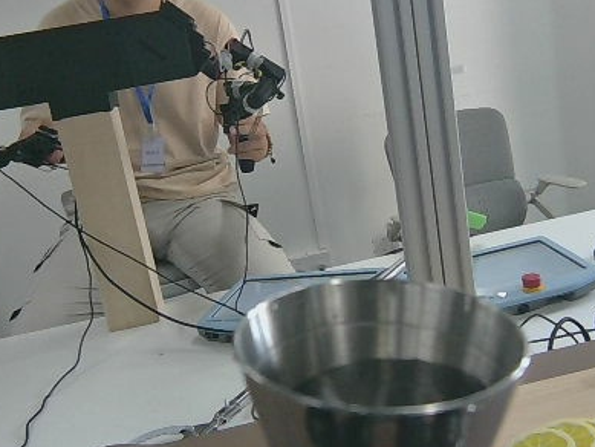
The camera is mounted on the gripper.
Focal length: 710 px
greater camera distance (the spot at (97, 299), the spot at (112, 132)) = the spot at (97, 299)
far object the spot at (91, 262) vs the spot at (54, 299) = the spot at (54, 299)
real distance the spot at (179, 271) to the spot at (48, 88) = 61 centimeters
